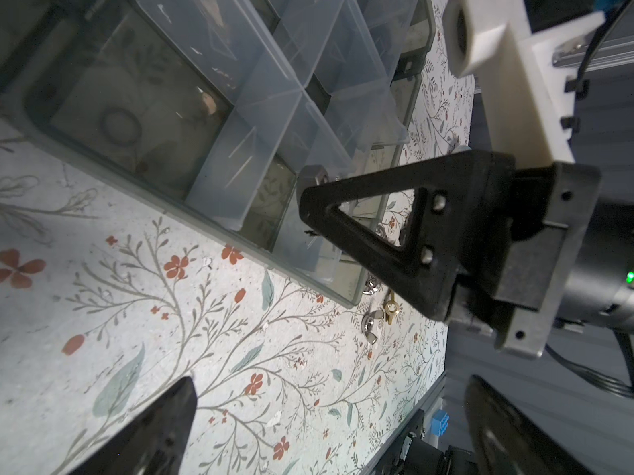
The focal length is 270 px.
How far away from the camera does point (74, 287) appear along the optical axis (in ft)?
0.395

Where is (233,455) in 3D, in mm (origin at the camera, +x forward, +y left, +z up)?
(194, 58, -144)

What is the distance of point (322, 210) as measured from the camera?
132 millimetres

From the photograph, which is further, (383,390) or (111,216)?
(383,390)

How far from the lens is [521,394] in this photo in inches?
23.96

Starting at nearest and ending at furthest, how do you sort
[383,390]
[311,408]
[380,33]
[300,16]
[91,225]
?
[91,225] → [300,16] → [380,33] → [311,408] → [383,390]

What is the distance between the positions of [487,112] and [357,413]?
0.336 metres

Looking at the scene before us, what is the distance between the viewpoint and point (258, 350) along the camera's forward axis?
0.203 metres

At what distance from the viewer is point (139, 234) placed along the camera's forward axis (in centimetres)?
13.7

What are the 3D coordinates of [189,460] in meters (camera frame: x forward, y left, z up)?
(0.169, 0.077, -0.127)

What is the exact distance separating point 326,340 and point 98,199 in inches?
8.33

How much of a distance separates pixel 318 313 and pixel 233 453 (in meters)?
0.114

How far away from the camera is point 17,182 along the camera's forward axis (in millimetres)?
106

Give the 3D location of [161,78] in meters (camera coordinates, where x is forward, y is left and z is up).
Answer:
(0.137, 0.076, 0.073)

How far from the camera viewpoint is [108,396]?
5.26 inches

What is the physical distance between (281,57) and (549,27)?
106 mm

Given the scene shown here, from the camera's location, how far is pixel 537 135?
10.4 centimetres

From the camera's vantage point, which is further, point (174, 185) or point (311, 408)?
point (311, 408)

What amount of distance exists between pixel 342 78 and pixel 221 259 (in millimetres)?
155

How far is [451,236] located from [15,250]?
16.6cm

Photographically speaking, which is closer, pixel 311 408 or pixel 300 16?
pixel 300 16

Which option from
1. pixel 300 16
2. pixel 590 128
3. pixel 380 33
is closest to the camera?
pixel 300 16

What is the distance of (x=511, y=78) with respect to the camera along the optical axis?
0.107 metres
